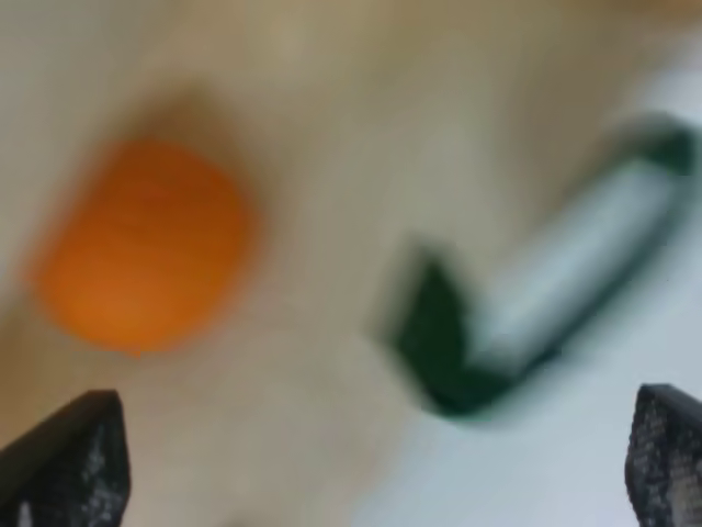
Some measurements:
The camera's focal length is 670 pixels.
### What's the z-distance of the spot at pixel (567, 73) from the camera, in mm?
245 mm

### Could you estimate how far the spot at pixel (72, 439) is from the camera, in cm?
10.6 cm

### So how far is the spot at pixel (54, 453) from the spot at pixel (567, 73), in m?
0.213 m

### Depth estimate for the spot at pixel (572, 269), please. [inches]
9.5 in

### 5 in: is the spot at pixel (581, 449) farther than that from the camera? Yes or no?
yes

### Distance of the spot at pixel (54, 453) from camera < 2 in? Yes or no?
no

